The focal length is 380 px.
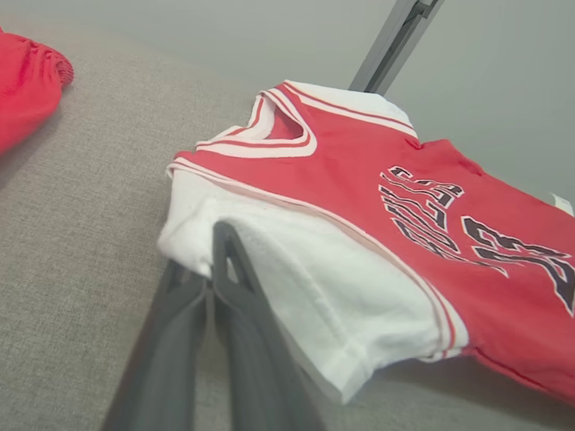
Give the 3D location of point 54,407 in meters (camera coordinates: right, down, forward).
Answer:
(-0.085, 0.071, 0.133)

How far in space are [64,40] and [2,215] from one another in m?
0.261

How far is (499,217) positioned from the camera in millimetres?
325

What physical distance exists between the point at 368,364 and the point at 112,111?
238 mm

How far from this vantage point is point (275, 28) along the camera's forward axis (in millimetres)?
653

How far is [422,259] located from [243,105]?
224 millimetres

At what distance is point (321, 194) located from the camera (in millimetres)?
247

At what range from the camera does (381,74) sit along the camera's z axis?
0.725 meters

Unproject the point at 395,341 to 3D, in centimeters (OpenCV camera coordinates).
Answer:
(3.7, 4.4, 14.8)

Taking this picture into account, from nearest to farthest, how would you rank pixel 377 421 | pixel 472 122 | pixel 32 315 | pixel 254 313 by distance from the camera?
pixel 254 313
pixel 32 315
pixel 377 421
pixel 472 122

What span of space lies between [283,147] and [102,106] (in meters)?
0.140

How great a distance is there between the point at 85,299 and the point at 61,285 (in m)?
0.012

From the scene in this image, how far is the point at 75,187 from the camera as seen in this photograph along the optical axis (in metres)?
0.199

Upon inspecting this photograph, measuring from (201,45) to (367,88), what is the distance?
31.9cm

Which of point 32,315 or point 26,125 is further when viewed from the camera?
point 26,125

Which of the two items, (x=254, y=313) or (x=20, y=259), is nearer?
(x=254, y=313)

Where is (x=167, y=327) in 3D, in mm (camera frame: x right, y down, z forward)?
(-22, 20, 69)

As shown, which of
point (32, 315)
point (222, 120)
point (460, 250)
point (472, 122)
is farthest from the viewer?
point (472, 122)

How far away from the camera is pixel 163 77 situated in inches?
13.86

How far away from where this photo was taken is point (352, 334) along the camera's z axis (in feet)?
0.449

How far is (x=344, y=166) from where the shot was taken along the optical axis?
0.284 m

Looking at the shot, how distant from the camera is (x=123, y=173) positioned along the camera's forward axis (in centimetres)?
22.2

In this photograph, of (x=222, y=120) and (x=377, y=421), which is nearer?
(x=377, y=421)
